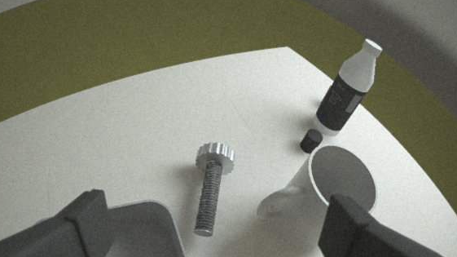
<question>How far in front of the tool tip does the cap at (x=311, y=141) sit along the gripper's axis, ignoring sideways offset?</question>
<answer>Roughly 25 cm.</answer>
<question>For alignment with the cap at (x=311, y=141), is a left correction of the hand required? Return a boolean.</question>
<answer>False</answer>
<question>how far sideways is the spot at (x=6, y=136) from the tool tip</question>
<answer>Left 34 cm.</answer>
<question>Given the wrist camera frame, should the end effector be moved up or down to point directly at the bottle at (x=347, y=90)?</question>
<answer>Up.</answer>
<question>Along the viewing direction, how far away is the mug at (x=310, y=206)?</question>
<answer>Roughly 19 cm.</answer>
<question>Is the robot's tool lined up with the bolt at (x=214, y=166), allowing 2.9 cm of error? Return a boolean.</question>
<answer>False</answer>
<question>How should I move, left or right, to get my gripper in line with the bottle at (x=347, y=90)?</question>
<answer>Right.</answer>
